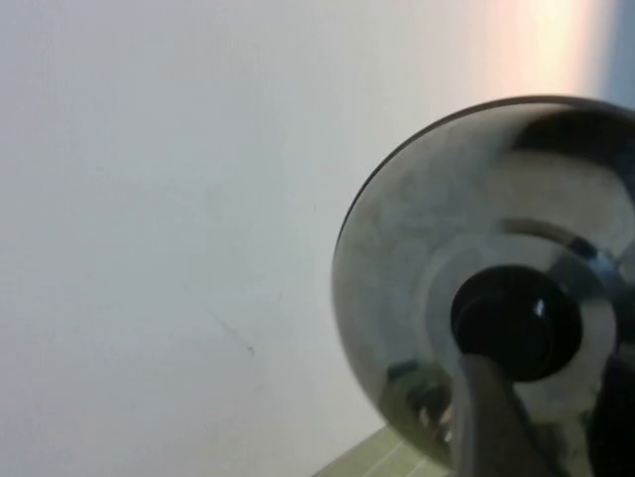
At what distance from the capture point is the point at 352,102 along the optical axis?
546 millimetres

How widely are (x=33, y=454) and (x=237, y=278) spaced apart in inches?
7.98

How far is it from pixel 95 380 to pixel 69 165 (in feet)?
0.53

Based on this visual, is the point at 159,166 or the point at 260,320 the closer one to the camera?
the point at 159,166

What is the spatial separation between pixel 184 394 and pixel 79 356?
11.9cm

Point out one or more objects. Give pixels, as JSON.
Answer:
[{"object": "lid", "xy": [417, 297]}]

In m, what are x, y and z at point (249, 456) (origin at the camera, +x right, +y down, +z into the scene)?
(-0.065, 0.211, 0.606)

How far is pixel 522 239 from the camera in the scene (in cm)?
14.4

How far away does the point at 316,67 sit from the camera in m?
0.50

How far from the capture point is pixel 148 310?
0.47 metres

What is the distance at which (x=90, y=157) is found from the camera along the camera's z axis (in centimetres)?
39.0

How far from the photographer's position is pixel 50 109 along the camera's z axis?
0.36 m

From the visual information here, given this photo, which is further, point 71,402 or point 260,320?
point 260,320

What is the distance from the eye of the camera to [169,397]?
509mm

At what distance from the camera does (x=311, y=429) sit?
660 mm

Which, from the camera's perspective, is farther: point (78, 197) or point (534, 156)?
point (78, 197)

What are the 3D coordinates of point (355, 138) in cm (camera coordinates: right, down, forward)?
(3.9, -10.1, 56.2)

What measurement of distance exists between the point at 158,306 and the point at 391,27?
0.32 metres
